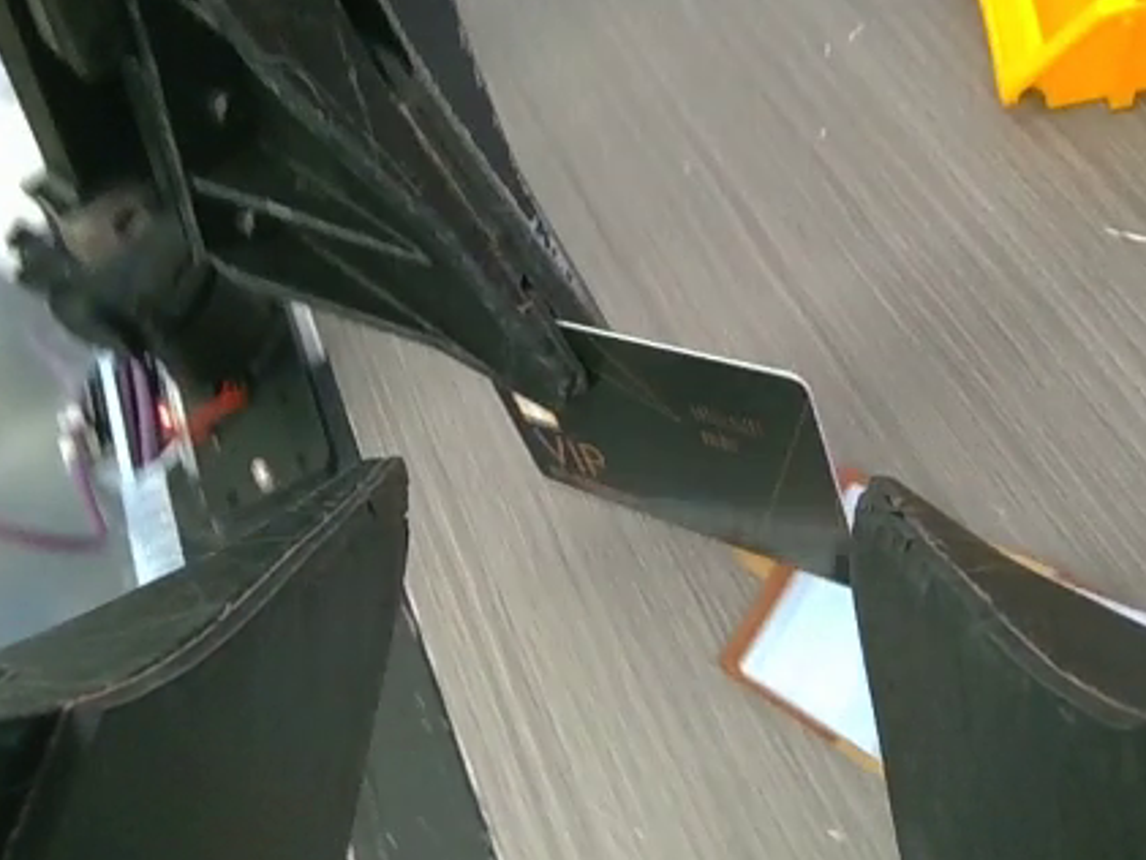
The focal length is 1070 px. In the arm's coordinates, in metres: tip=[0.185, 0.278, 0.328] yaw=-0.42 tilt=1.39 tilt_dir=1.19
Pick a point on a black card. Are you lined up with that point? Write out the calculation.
Black card: pixel (703, 442)
Spot straight below the gripper: (826, 782)
Offset right in the picture ≈ 0.005 m (as if seen from straight overhead; perspective puts the point's pixel left of the landing spot)
Offset up in the picture ≈ 0.024 m
Picture right, in the arm's axes = (cos(yaw), sin(yaw)) = (cos(-0.42), sin(-0.42)) = (0.913, -0.408)
Picture up, in the arm's axes = (-sin(yaw), cos(yaw)) = (0.408, 0.913)
Move = offset right × picture right + offset up × picture up = 0.005 × (0.913, -0.408) + 0.024 × (0.408, 0.913) = (0.014, 0.020) m
New position = tip + move = (0.185, 0.278) + (0.014, 0.020) = (0.199, 0.298) m
Distance to move = √(0.014² + 0.020²) = 0.024 m
Lined up (within 0.02 m)? 0.024 ≥ 0.02, so no
